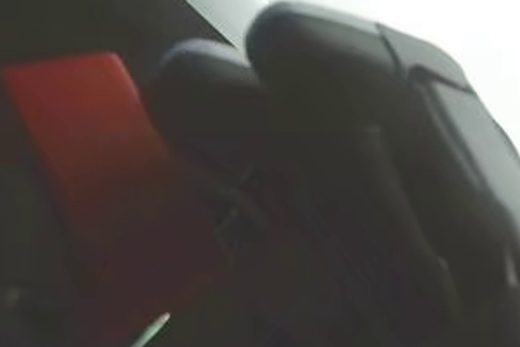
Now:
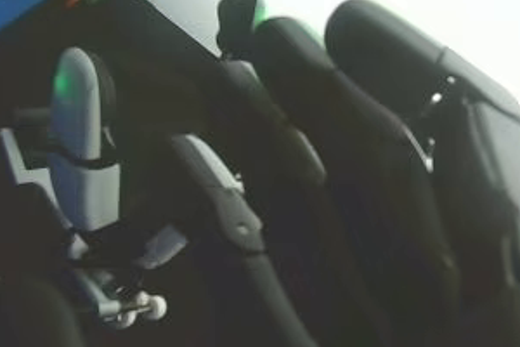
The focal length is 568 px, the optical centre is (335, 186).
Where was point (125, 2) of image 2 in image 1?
out of view
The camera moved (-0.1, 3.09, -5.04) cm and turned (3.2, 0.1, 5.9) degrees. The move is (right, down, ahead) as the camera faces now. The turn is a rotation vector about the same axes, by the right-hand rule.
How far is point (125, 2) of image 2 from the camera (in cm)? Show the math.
Match in image 1: out of view, so can't triangulate
Estimated depth ≈ 50.6 cm
